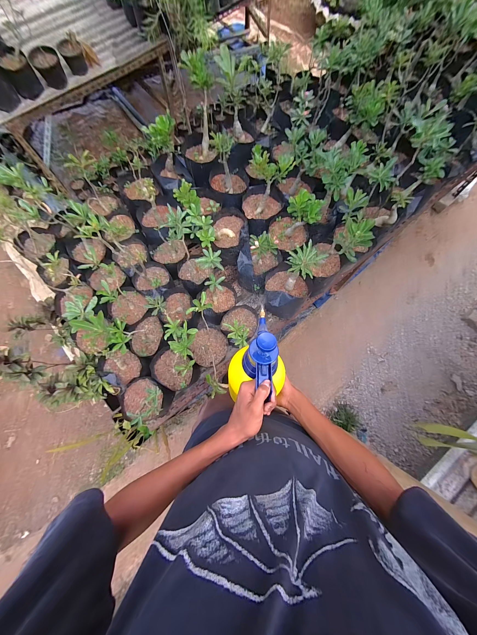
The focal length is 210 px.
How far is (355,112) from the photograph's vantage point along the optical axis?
3.051 feet

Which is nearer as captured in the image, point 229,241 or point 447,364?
point 229,241

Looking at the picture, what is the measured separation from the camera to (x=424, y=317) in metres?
1.630

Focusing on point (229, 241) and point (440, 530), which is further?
point (229, 241)

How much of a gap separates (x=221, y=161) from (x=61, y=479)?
6.447 ft

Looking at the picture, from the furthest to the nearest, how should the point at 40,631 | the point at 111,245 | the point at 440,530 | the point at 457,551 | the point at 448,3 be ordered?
the point at 448,3 → the point at 111,245 → the point at 440,530 → the point at 457,551 → the point at 40,631

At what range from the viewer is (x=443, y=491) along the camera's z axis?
0.843 metres

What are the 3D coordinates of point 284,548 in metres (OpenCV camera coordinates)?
(0.045, 0.224, 0.207)

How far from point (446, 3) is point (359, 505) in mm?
2353

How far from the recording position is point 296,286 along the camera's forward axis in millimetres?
925

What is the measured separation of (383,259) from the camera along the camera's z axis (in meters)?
1.747

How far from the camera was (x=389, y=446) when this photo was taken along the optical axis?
1.377 m

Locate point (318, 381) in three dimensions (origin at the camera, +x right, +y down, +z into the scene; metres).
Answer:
(0.562, 0.453, 1.500)

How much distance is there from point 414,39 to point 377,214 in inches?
45.67

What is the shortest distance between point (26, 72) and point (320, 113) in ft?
5.601

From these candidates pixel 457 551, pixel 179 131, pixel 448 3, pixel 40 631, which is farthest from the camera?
pixel 179 131

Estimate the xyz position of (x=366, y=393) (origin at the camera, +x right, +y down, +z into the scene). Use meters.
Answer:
(0.885, 0.525, 1.477)

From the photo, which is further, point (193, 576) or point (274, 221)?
point (274, 221)

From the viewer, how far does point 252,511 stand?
0.243m

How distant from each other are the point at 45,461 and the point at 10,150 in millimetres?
2444

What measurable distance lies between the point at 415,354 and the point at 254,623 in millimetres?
1905

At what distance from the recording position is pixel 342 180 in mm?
803

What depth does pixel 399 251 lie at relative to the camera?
177.3 cm
